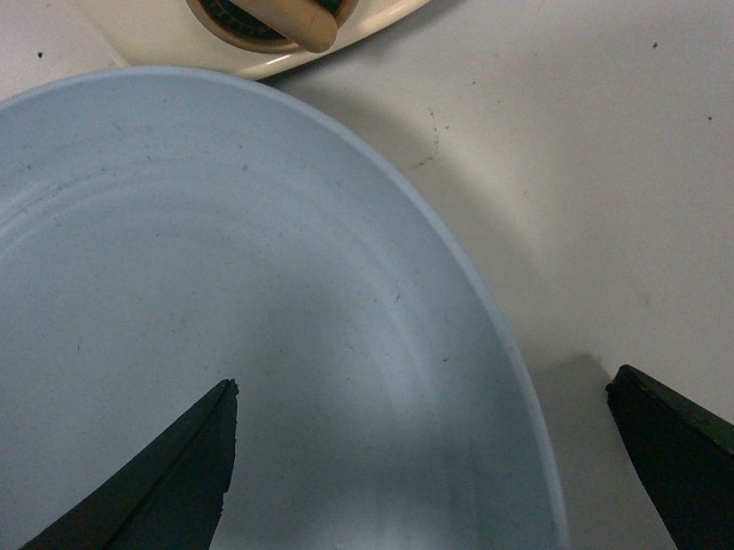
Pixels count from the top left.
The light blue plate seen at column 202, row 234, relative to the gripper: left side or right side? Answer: The answer is left.
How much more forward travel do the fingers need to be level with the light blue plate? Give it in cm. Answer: About 4.5 cm, forward only.
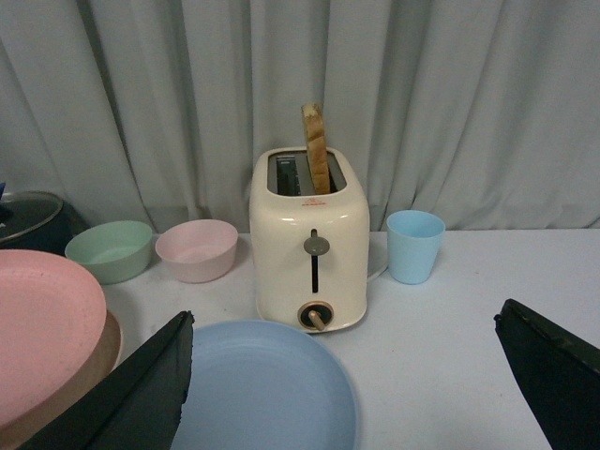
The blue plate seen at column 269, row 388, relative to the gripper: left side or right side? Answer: The answer is left.
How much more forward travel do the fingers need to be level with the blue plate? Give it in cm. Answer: About 16.8 cm, forward only.
